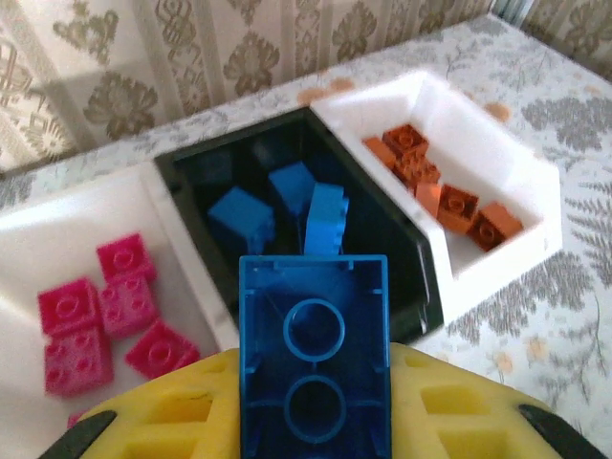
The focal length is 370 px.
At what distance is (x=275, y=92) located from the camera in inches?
16.36

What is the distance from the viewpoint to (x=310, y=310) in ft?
0.266

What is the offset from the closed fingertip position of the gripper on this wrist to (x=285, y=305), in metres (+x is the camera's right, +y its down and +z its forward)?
(-0.007, -0.018, -0.011)

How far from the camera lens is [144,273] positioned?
0.259m

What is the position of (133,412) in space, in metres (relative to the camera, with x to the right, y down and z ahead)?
(-0.030, 0.031, 0.064)

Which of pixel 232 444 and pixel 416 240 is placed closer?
pixel 232 444

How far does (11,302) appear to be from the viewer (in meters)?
0.224

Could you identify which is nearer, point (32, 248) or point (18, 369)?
point (18, 369)

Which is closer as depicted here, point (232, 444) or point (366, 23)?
point (232, 444)

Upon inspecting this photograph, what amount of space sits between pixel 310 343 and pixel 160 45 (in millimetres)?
346

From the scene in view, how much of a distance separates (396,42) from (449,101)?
251mm

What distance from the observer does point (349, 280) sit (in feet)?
0.275

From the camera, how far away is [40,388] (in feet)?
0.705

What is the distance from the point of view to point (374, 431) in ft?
0.249

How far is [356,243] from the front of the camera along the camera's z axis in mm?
284

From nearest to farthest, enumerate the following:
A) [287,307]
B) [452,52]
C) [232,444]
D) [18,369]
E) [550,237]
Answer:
[232,444] < [287,307] < [18,369] < [550,237] < [452,52]

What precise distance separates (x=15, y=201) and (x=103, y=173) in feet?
0.237

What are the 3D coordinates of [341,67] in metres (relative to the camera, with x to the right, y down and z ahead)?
(0.039, -0.197, 0.449)

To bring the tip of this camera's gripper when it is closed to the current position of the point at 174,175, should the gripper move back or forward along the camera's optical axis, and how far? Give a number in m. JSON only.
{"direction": "forward", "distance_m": 0.142}

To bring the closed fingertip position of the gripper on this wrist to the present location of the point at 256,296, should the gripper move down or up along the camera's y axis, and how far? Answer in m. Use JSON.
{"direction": "up", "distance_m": 0.019}

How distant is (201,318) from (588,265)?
1.033 feet

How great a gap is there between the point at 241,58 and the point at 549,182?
311 millimetres

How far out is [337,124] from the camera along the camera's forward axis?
272 millimetres

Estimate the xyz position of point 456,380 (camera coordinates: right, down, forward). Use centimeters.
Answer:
(2.9, 2.9, 7.2)

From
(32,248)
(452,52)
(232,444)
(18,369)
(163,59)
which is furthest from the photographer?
(452,52)

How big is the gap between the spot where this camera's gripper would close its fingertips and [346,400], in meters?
0.018

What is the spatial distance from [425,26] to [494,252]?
399 millimetres
